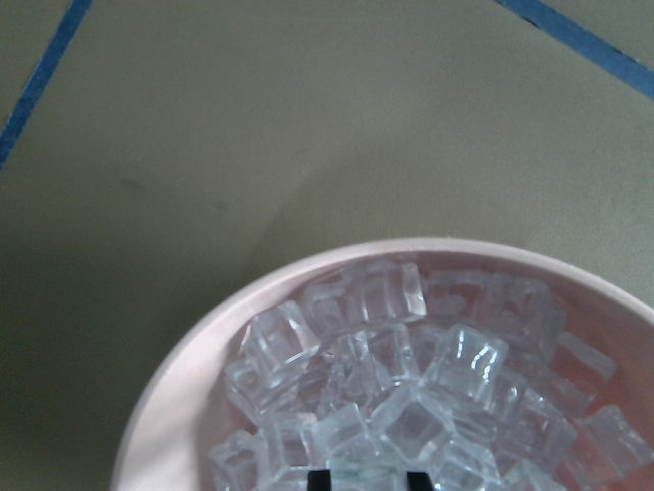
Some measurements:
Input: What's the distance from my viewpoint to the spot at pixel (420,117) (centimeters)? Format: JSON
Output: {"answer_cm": 22.4}
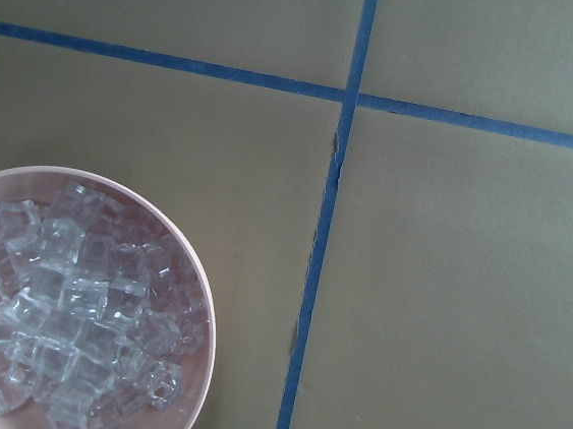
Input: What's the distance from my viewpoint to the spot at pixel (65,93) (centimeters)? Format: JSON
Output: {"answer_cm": 37.3}
